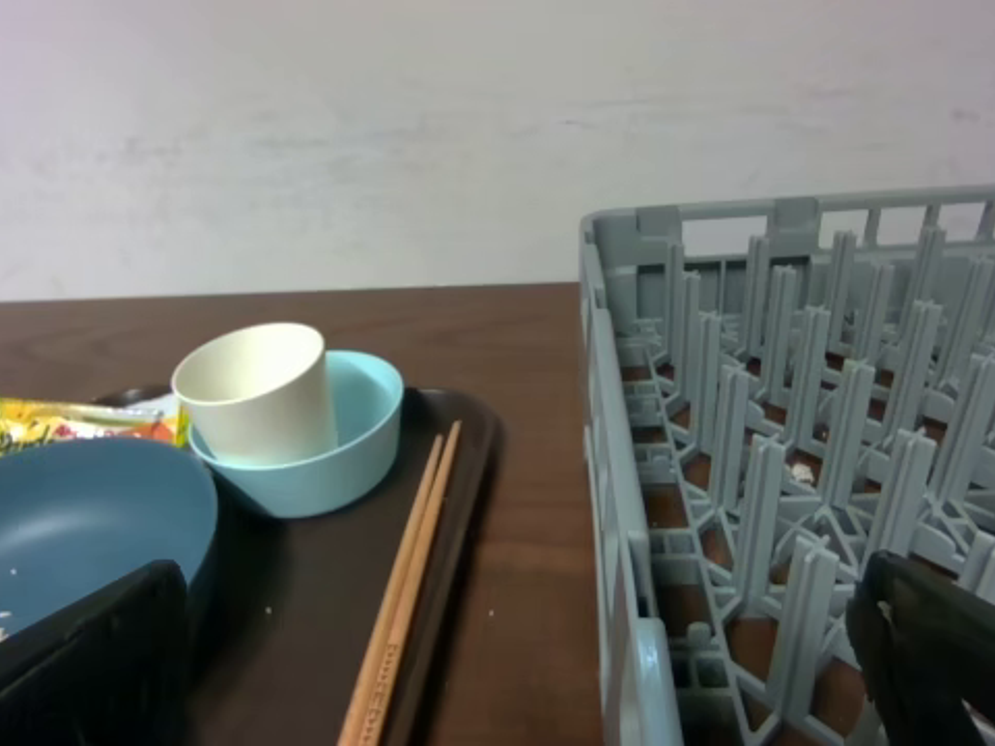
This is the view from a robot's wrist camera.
**Would the light-blue bowl seen at x=316, y=485 have to move leftward in the picture to reach its centre?**
No.

**Should a planner that only sees the right half of the picture be able to grasp the black tray seen at x=301, y=568?**
No.

